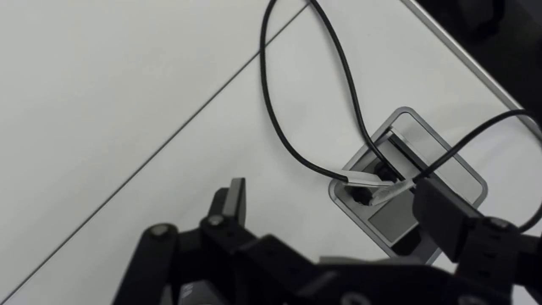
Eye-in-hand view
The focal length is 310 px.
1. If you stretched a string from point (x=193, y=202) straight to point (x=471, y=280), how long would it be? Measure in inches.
The distance is about 12.6 in.
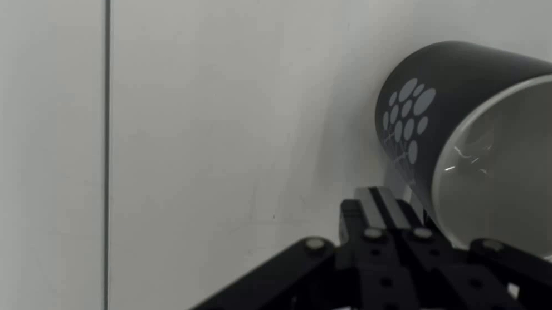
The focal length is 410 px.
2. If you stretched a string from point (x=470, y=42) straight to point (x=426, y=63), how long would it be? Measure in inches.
The distance is about 1.8 in.
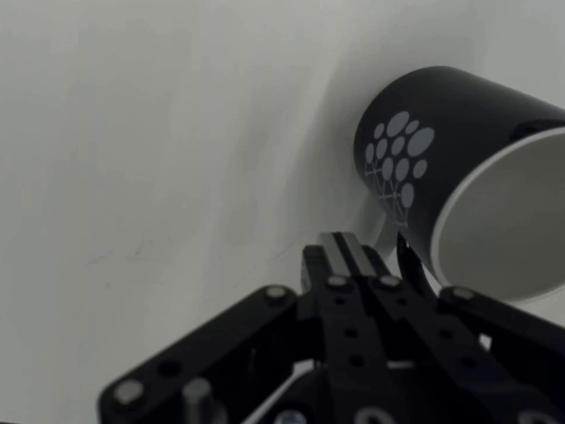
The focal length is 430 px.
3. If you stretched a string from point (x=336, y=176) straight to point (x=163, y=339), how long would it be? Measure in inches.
The distance is about 6.6 in.
